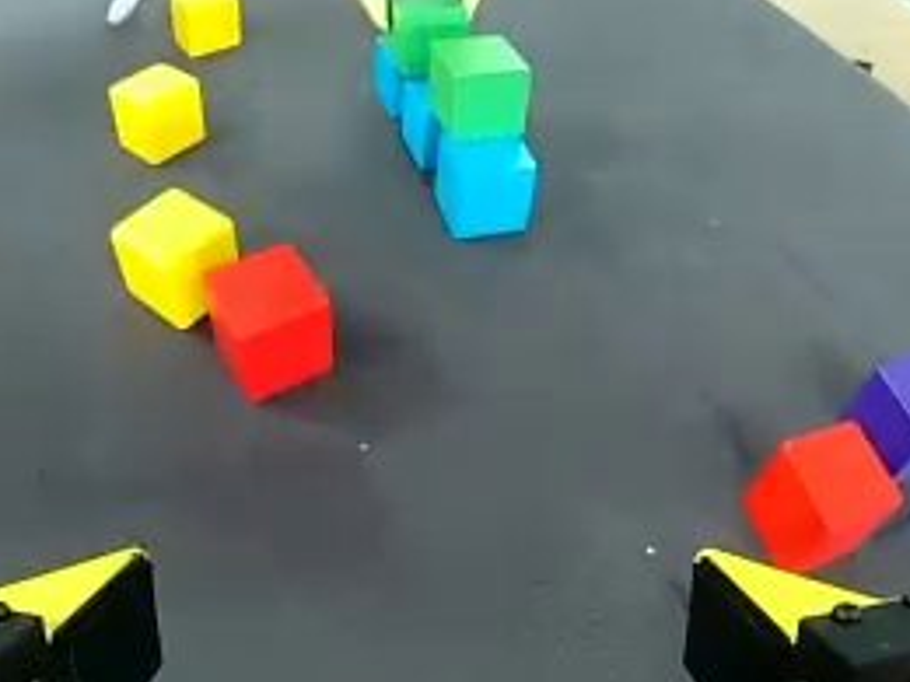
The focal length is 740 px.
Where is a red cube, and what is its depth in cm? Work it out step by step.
Location: (267, 302)
Edges: (247, 261), (299, 383)
Apparent size = √((299 − 247)² + (383 − 261)²) = 133 px
Physical size ≈ 3.9 cm
Depth = focal length × physical size ÷ apparent size = 740 × 3.9 ÷ 133 = 21.7 cm
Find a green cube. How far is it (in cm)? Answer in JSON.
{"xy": [477, 85], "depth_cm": 25.0}
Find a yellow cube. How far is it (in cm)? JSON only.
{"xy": [173, 239], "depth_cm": 22.2}
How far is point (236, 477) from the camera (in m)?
0.20
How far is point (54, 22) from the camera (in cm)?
40.8
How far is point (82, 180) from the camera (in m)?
0.29
